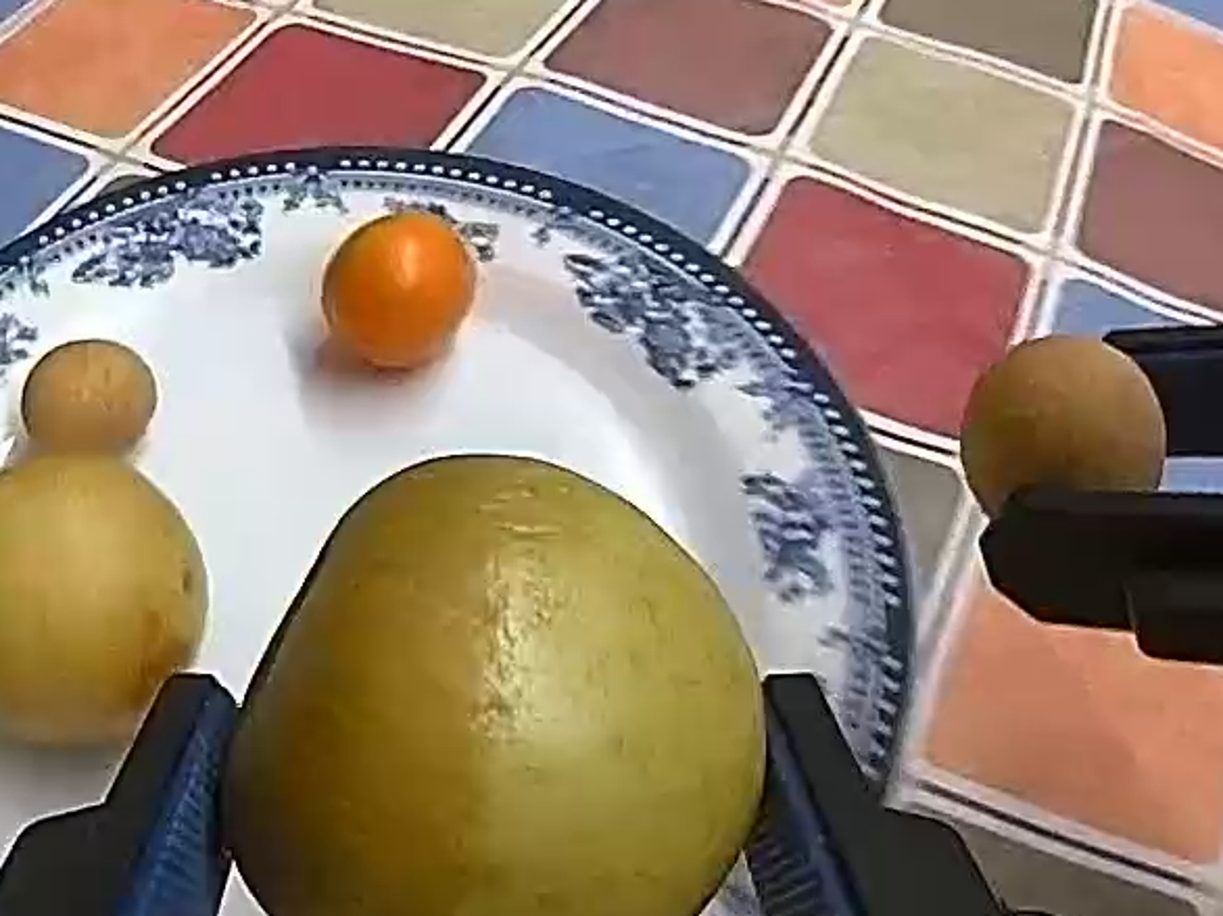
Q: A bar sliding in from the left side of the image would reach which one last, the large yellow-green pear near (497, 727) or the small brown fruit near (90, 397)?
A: The large yellow-green pear.
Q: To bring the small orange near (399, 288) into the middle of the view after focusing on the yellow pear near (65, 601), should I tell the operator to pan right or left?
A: Right.
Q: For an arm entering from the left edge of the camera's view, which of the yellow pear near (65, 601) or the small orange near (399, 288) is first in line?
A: The yellow pear.
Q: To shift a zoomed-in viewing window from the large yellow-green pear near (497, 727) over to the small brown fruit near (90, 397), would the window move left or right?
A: Left.
